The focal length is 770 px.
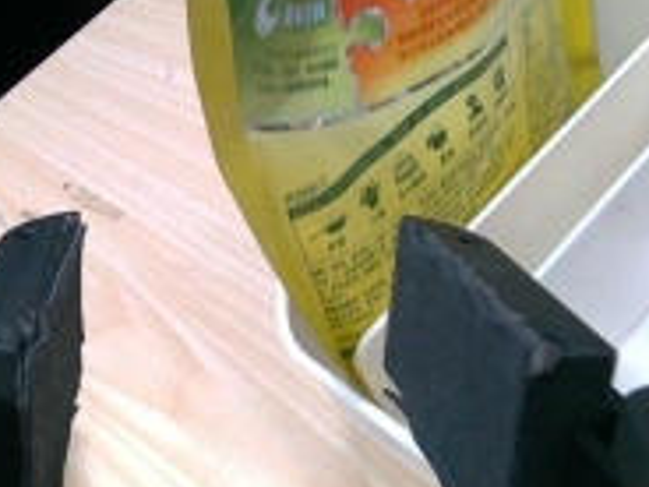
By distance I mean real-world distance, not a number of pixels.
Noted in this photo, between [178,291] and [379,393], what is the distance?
130 mm

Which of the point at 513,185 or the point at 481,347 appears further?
the point at 513,185

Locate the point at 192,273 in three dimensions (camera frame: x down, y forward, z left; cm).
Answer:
(1.2, 30.7, 5.4)

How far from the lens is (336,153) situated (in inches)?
6.64

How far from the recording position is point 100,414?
0.275 meters

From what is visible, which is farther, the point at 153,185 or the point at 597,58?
the point at 153,185

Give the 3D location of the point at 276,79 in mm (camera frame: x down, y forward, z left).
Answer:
(-32, 150, 10)

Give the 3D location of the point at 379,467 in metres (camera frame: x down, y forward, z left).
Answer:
(0.066, 0.237, -0.015)

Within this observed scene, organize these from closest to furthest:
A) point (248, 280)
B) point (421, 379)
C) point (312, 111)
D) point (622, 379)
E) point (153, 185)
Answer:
point (421, 379)
point (312, 111)
point (622, 379)
point (248, 280)
point (153, 185)

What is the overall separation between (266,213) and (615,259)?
0.101 metres

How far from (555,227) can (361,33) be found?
0.087 metres

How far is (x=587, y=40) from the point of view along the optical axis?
0.245 m

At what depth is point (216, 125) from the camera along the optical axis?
137 mm

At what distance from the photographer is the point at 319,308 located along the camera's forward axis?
184mm

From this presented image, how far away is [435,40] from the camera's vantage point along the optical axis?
0.593 ft

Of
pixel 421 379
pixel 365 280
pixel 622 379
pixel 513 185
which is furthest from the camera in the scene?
pixel 622 379

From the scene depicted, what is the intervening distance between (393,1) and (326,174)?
40 mm

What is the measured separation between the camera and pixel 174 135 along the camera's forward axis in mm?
368

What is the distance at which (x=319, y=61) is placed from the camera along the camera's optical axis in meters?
0.162

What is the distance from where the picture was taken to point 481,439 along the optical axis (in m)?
0.083

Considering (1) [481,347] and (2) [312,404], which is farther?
(2) [312,404]

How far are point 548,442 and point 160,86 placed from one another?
0.353m

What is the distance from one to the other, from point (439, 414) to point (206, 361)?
7.68 inches
